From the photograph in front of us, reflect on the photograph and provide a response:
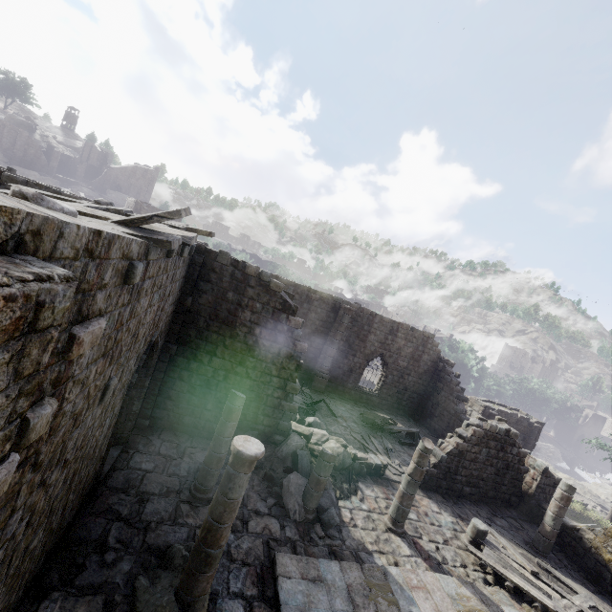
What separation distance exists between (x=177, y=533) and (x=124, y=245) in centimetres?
757

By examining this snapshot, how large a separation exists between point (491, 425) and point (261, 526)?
11503 mm

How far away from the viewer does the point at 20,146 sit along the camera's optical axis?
5791cm

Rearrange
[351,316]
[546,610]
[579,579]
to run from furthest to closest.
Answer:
1. [351,316]
2. [579,579]
3. [546,610]

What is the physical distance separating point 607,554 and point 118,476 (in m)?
18.7

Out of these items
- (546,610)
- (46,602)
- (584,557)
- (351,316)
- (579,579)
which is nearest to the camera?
(46,602)

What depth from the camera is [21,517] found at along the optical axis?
13.2ft

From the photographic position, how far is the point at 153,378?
10789 millimetres

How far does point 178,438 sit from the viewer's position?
11.3 m

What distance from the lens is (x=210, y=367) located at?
37.7 feet

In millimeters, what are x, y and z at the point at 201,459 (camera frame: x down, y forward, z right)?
(5372, 10711, -3665)

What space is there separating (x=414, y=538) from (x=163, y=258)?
12.3 metres

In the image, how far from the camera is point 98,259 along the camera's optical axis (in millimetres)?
3504

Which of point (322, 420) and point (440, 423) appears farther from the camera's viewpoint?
point (440, 423)

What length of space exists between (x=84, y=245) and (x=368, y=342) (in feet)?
71.0

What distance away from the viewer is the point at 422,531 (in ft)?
37.2

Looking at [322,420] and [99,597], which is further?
[322,420]

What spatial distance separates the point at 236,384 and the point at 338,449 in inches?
202

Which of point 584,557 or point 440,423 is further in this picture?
point 440,423

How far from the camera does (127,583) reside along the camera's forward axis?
6359 mm

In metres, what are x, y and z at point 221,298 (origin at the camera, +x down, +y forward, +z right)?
(-0.26, 11.28, -3.12)

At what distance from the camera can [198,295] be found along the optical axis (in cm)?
1112

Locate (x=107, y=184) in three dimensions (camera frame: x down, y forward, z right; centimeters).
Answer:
(-2816, 7069, -4584)
